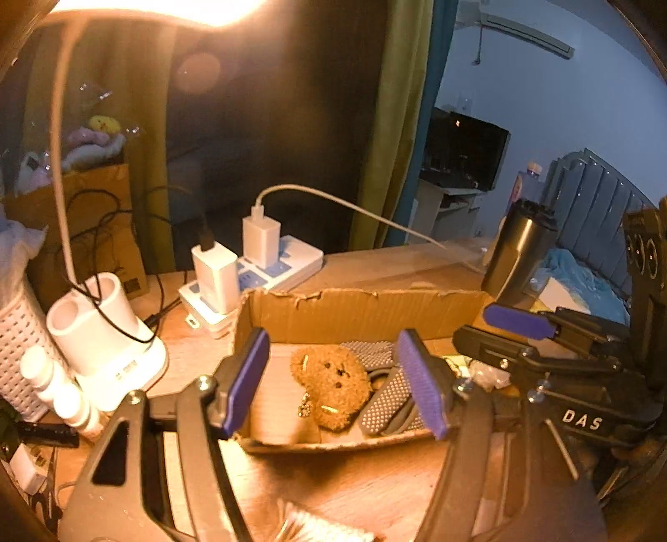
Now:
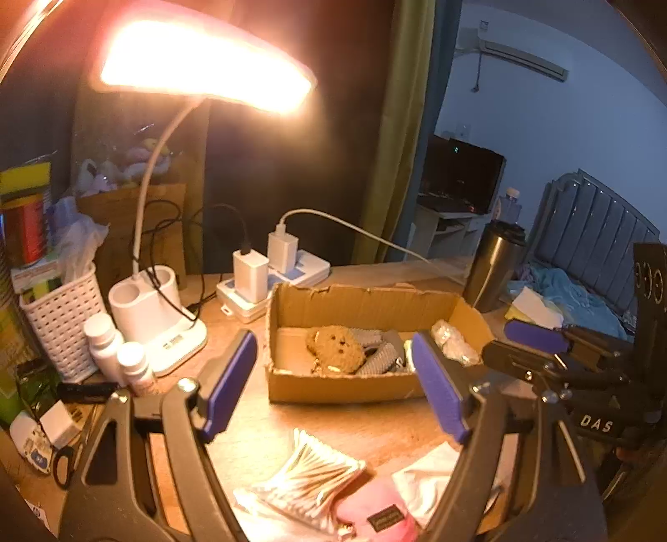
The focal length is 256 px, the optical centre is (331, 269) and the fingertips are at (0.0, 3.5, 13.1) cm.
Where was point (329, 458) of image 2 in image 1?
[325, 537]
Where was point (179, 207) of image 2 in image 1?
[118, 197]
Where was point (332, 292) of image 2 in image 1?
[325, 298]
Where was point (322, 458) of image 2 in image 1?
[315, 538]
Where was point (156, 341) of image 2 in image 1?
[107, 370]
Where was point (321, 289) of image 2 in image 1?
[309, 296]
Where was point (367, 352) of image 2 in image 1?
[373, 378]
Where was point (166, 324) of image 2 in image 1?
[117, 347]
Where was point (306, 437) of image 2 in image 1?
[293, 512]
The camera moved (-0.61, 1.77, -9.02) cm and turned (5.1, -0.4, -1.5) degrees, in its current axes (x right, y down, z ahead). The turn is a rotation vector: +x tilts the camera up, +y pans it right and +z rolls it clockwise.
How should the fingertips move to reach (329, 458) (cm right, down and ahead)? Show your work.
In image 1: (325, 537)
Lens distortion: too large to triangulate
Depth by eye ≈ 16.3 cm
Right of the camera ≈ -0.2 cm
Down from the camera ≈ 15.0 cm
Offset = (right, down, depth) − fingertips = (-0.2, 15.0, 16.3) − (0.0, 3.5, 13.1) = (-0.2, 11.5, 3.2) cm
Between the fingers? no
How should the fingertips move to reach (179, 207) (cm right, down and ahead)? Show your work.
In image 1: (118, 197)
Lens distortion: too large to triangulate
Depth by eye ≈ 24.8 cm
Right of the camera ≈ -17.3 cm
Down from the camera ≈ -7.1 cm
Offset = (right, down, depth) − fingertips = (-17.3, -7.1, 24.8) − (0.0, 3.5, 13.1) = (-17.3, -10.6, 11.7) cm
Between the fingers? no
